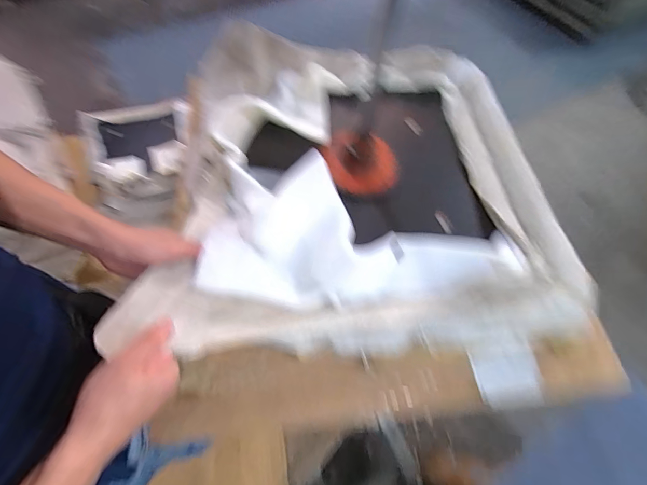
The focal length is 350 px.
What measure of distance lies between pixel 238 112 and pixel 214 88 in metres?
0.075

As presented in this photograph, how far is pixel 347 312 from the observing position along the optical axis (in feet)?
1.503

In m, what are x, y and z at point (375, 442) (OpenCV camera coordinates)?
(0.201, 0.759, 1.402)

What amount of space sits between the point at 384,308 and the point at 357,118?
1.403 ft

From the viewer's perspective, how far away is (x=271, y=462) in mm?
1198

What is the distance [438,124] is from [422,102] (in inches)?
2.82

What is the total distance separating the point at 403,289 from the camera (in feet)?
1.637

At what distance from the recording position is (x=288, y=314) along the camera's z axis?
43.1cm

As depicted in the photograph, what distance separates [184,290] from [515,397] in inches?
19.29

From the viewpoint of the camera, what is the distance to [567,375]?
0.544 metres

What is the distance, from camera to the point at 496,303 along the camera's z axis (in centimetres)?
49.8

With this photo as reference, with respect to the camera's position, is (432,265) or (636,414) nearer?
(432,265)

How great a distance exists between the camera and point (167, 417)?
493 millimetres

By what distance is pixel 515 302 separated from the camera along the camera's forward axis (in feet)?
1.629

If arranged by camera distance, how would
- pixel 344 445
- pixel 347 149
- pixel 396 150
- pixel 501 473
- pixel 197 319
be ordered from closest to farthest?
pixel 197 319 < pixel 347 149 < pixel 396 150 < pixel 501 473 < pixel 344 445

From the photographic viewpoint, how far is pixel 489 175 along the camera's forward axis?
2.087ft

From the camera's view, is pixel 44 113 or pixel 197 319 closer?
pixel 197 319

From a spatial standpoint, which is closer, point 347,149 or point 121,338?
point 121,338

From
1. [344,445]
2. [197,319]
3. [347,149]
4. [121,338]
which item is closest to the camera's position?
[121,338]

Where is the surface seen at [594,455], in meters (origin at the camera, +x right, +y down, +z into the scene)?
(0.571, 0.443, 0.761)

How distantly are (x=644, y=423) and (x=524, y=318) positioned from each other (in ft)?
1.669

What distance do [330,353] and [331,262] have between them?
0.475 feet

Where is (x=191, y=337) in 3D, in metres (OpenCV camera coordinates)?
(-0.136, 0.097, 0.375)
